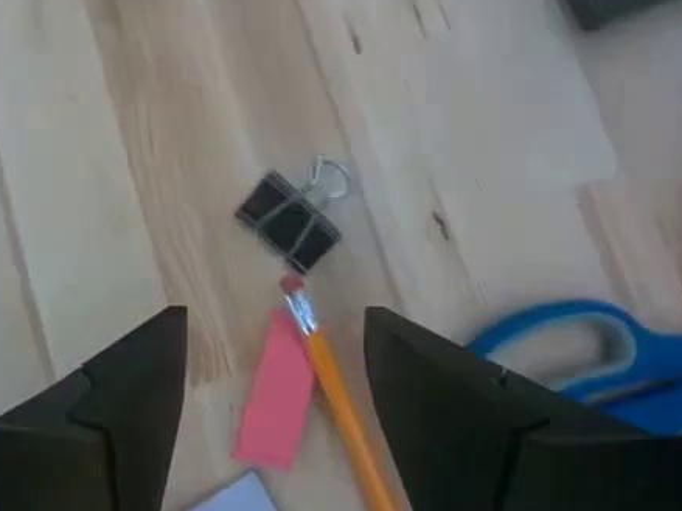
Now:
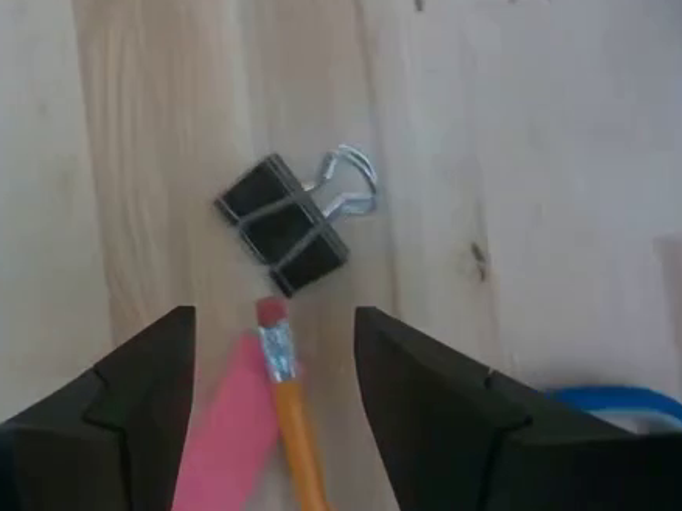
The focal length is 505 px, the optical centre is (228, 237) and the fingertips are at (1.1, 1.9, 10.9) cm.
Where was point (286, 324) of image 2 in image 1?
[305, 294]
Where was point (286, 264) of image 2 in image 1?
[296, 251]
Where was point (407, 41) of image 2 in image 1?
[355, 75]
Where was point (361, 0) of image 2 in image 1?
[316, 53]
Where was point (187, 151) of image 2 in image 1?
[208, 180]
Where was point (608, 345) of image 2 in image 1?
[554, 272]
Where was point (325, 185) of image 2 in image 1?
[314, 186]
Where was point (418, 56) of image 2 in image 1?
[365, 85]
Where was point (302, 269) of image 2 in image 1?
[308, 252]
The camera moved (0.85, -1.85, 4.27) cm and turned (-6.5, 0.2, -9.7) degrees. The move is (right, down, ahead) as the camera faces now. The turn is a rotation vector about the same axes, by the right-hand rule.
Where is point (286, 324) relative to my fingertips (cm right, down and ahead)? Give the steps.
Match in image 1: (305, 294)
Lens distortion: small
With the camera's turn undone = (305, 294) rotated by (6.5, -0.2, 9.7) degrees = (297, 249)
Shift in y = 249 - 324 = -75 px
Pixels from centre = 249 - 237 = 12 px
Depth = (focal length * move down - pixels from centre * move ahead) / shift = (505 * (-1.85) - 12 * 4.27) / (-75) = (-934.25 - 51.24) / (-75) = -985.49 / (-75) = 13.1 cm
Right of the camera = (x - centre x) * depth / focal length = (286 - 228) * 13.1 / 505 = 1.5 cm
Down from the camera = (y - centre y) * depth / focal length = (324 - 237) * 13.1 / 505 = 2.3 cm
From the fingertips = (right, down, depth) - fingertips = (1.5, 2.3, 13.1) - (1.1, 1.9, 10.9) = (0.4, 0.4, 2.2) cm
Between the fingers? no
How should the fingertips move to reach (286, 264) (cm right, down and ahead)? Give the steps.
Match in image 1: (296, 251)
Lens distortion: small
With the camera's turn undone = (296, 251) rotated by (6.5, -0.2, 9.7) degrees = (296, 205)
Shift in y = 205 - 264 = -59 px
Pixels from centre = 205 - 237 = -32 px
Depth = (focal length * move down - pixels from centre * move ahead) / shift = (505 * (-1.85) - (-32) * 4.27) / (-59) = (-934.25 - (-136.64)) / (-59) = -797.61 / (-59) = 13.5 cm
Right of the camera = (x - centre x) * depth / focal length = (286 - 228) * 13.5 / 505 = 1.6 cm
Down from the camera = (y - centre y) * depth / focal length = (264 - 237) * 13.5 / 505 = 0.7 cm
From the fingertips = (right, down, depth) - fingertips = (1.6, 0.7, 13.5) - (1.1, 1.9, 10.9) = (0.5, -1.2, 2.6) cm
Between the fingers? no
